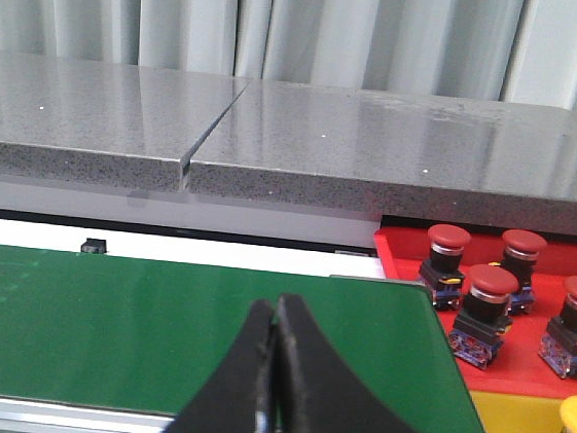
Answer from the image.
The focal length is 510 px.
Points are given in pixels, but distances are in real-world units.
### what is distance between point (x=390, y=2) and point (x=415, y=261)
70.9 cm

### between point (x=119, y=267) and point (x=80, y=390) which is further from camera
point (x=119, y=267)

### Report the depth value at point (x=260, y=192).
54.2 cm

